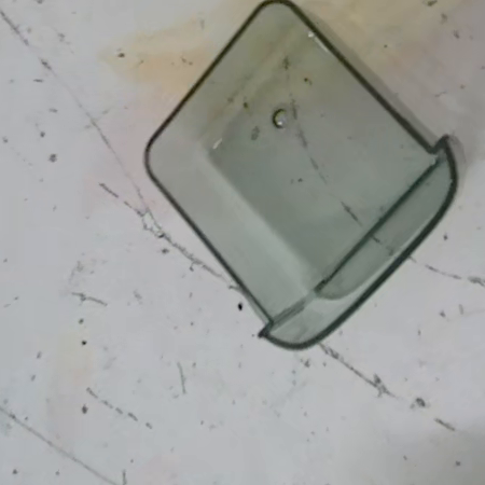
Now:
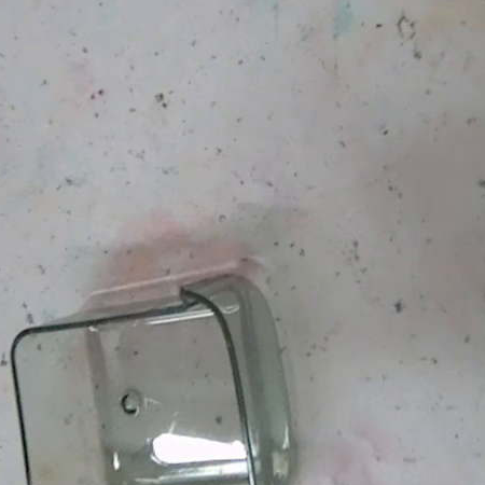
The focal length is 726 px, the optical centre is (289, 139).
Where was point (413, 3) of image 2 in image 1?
out of view
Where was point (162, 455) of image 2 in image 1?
out of view
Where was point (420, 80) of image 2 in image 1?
out of view
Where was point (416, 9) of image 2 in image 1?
out of view
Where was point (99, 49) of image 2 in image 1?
out of view
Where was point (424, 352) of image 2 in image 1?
out of view
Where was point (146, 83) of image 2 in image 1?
out of view
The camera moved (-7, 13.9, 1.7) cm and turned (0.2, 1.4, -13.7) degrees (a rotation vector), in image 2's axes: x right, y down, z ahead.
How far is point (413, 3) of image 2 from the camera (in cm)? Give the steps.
Same point in image 1: out of view, so can't triangulate
Estimated depth ≈ 17.3 cm
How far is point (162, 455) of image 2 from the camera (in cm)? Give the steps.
Same point in image 1: out of view, so can't triangulate
Estimated depth ≈ 18.8 cm
